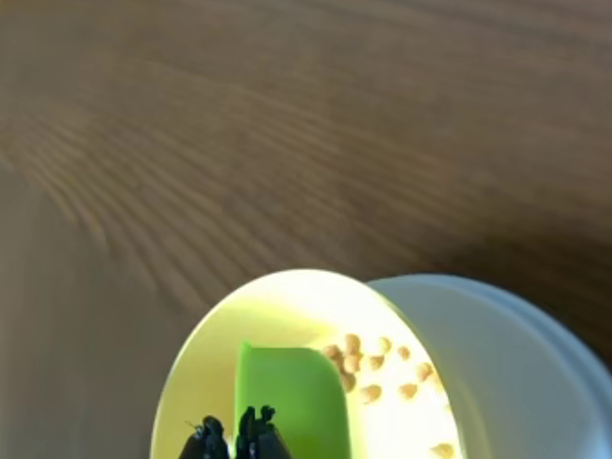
Operator: Which is nearer to us in this shot, the surface at column 102, row 299 or the surface at column 339, row 239?
Robot: surface at column 339, row 239
Operator: Which is nearer to us in this shot, the surface at column 159, row 350 or the surface at column 348, row 243?
Robot: surface at column 348, row 243
Operator: Give me the depth of the surface at column 237, row 270. (Unit: cm) A rough figure will do. Number only.
Robot: 33
